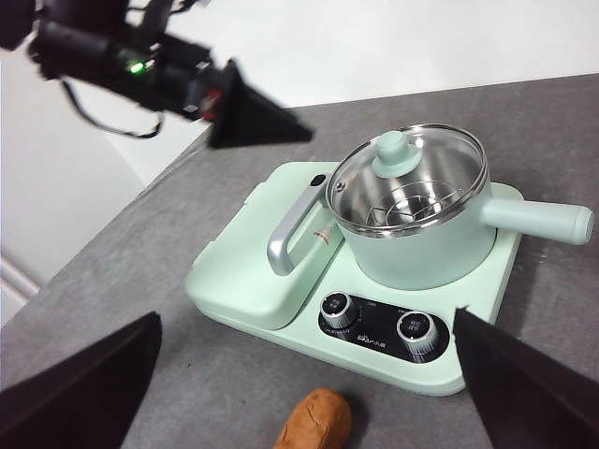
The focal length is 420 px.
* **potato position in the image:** [314, 420]
